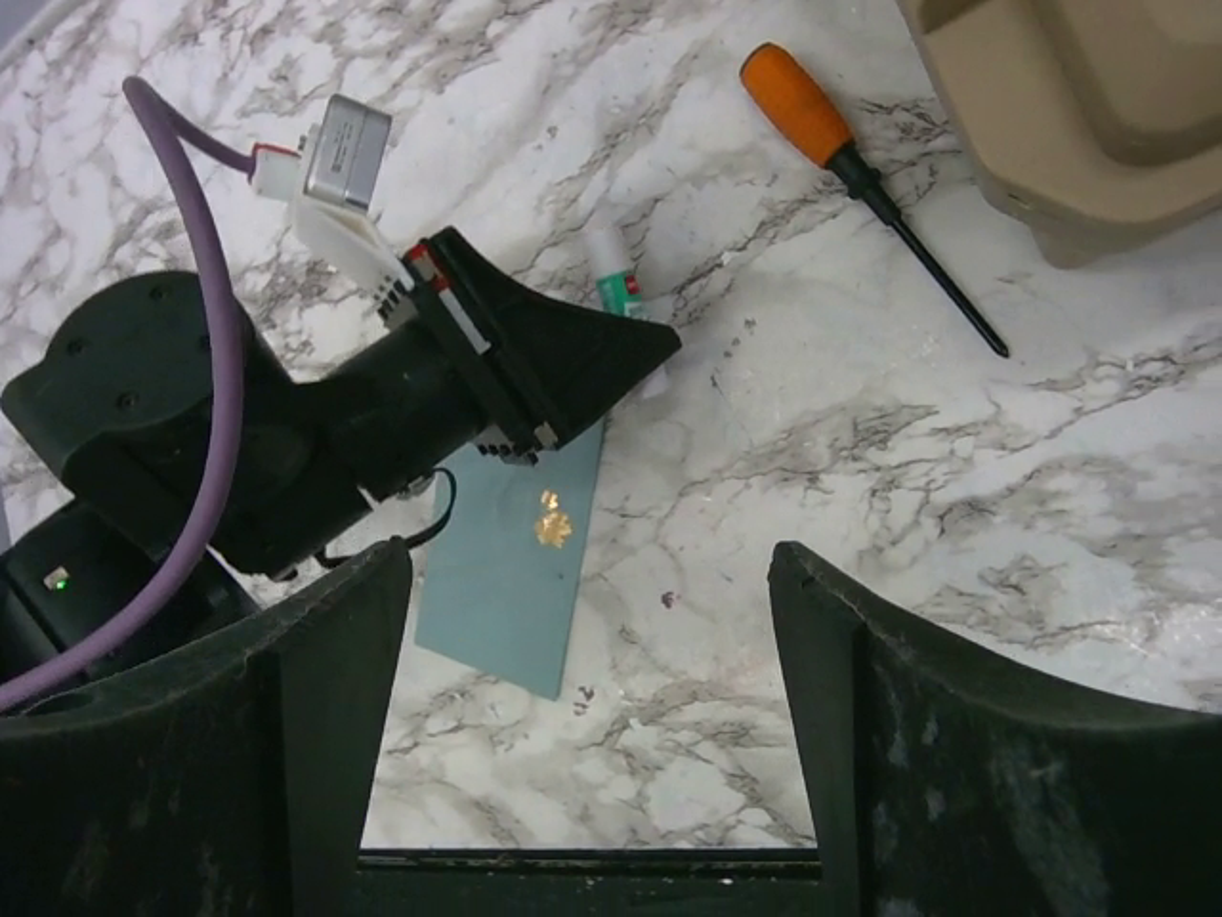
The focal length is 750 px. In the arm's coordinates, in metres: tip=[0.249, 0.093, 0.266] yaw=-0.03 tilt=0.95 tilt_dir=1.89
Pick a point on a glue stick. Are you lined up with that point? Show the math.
Glue stick: at (608, 256)
Where the gripper would land, going straight down: (830, 500)
Error right in the picture ≈ -0.117 m
Error up in the picture ≈ 0.136 m
Picture right, in the arm's axes = (cos(yaw), sin(yaw)) = (cos(-0.03), sin(-0.03)) = (1.000, -0.030)
Picture up, in the arm's axes = (-sin(yaw), cos(yaw)) = (0.030, 1.000)
Move = error right * picture right + error up * picture up = -0.117 * (1.000, -0.030) + 0.136 * (0.030, 1.000) = (-0.113, 0.140) m
Target = tip + move = (0.249, 0.093) + (-0.113, 0.140) = (0.136, 0.233) m
Length of the move = sqrt((-0.113)^2 + 0.140^2) = 0.180 m
Lined up (within 0.02 m)? 0.180 >= 0.02, so no
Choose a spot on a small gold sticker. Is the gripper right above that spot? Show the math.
Small gold sticker: at (554, 526)
Where the gripper would land, going straight down: (830, 500)
Error right in the picture ≈ -0.160 m
Error up in the picture ≈ -0.017 m
Picture right, in the arm's axes = (cos(yaw), sin(yaw)) = (cos(-0.03), sin(-0.03)) = (1.000, -0.030)
Picture up, in the arm's axes = (-sin(yaw), cos(yaw)) = (0.030, 1.000)
Move = error right * picture right + error up * picture up = -0.160 * (1.000, -0.030) + (-0.017) * (0.030, 1.000) = (-0.161, -0.012) m
Target = tip + move = (0.249, 0.093) + (-0.161, -0.012) = (0.088, 0.081) m
Length of the move = sqrt((-0.161)^2 + (-0.012)^2) = 0.161 m
Lined up (within 0.02 m)? 0.161 >= 0.02, so no
